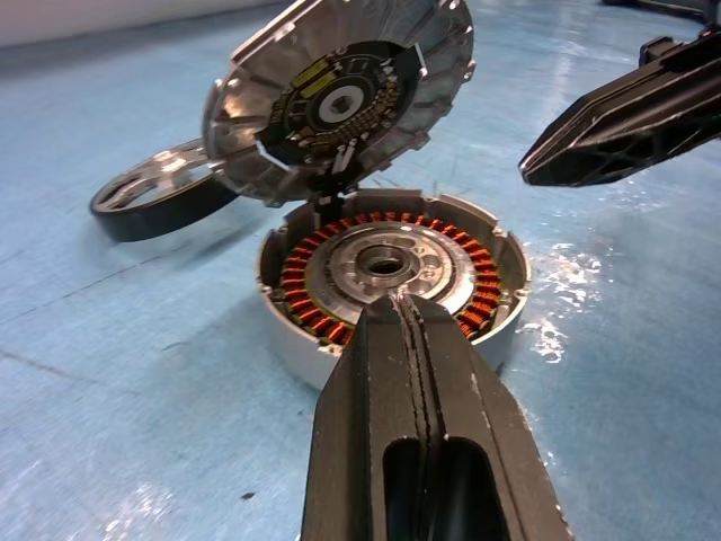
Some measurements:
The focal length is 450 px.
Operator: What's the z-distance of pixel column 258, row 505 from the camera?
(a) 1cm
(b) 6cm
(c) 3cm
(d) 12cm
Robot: d
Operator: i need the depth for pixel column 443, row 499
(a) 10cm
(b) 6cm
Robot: b
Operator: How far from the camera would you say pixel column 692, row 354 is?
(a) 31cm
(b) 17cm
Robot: b
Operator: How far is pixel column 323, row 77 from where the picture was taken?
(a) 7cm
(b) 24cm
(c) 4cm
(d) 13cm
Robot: d
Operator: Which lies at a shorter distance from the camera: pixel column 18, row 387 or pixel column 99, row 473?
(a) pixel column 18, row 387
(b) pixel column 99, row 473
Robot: b
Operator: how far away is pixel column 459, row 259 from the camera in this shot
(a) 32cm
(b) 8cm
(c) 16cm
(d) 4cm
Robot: c
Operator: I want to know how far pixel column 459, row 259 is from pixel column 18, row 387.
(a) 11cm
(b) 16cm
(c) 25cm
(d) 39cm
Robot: b
